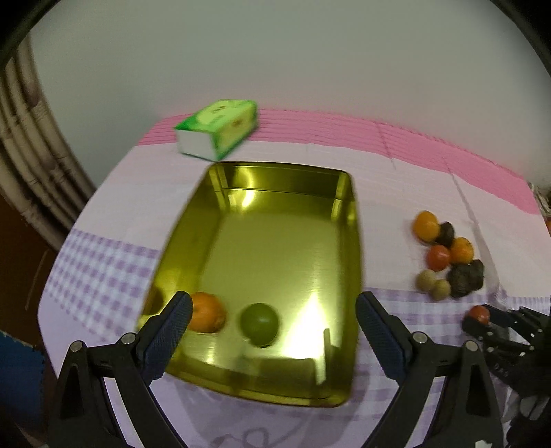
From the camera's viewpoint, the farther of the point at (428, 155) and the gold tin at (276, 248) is the point at (428, 155).
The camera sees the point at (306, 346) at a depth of 0.173 m.
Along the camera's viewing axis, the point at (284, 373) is 0.160 m out.
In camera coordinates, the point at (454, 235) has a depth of 0.198 m.
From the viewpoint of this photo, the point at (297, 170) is 0.244 m away.
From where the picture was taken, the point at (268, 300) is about 0.201 m away.
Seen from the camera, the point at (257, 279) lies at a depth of 0.213 m.
